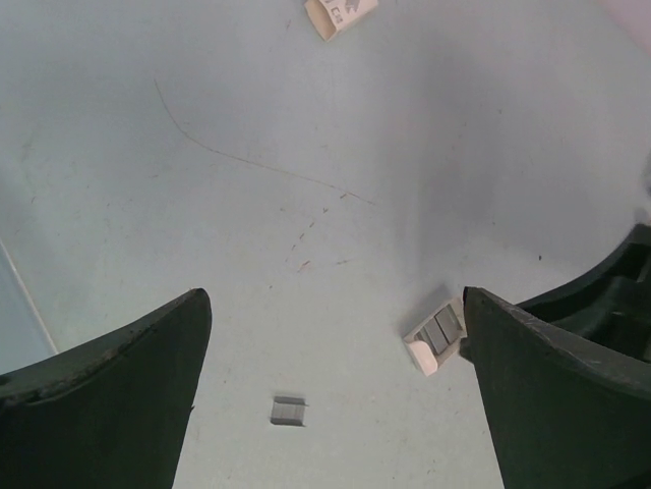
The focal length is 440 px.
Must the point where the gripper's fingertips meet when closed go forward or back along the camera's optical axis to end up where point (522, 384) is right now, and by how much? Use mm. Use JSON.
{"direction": "back", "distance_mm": 49}

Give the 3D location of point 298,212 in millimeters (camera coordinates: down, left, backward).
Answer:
(-21, 18, -294)

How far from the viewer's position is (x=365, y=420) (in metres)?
0.298

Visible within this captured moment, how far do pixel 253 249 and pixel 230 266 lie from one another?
0.061ft

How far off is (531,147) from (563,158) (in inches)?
2.24

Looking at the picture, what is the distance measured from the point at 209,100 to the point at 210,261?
10.0cm

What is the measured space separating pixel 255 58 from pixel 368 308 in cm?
18.8

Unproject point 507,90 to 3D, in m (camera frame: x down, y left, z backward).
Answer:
(-0.155, -0.184, -0.433)

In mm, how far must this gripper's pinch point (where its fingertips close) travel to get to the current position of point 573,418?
84

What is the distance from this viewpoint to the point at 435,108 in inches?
14.83

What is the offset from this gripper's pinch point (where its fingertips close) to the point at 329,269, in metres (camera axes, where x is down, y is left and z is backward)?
(-0.001, 0.001, -0.151)

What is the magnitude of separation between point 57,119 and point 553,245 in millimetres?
432

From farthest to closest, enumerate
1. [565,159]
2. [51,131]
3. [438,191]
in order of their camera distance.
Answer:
[565,159] > [438,191] > [51,131]

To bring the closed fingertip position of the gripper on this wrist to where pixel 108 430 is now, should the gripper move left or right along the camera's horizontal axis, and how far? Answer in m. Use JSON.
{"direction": "left", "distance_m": 0.046}

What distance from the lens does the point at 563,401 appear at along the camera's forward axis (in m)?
0.082

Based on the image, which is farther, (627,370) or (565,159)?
(565,159)

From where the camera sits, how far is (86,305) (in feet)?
0.739

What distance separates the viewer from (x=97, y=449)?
8.2 cm

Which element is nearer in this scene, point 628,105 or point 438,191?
point 438,191

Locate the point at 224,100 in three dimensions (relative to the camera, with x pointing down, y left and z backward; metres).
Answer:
(-0.091, 0.064, -0.278)

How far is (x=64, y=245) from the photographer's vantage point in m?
0.224

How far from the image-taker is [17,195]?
8.55 inches

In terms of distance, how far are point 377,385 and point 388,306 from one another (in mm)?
57

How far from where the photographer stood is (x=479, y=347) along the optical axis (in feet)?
0.429

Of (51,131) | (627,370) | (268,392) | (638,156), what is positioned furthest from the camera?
(638,156)

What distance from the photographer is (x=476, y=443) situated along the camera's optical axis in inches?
13.66
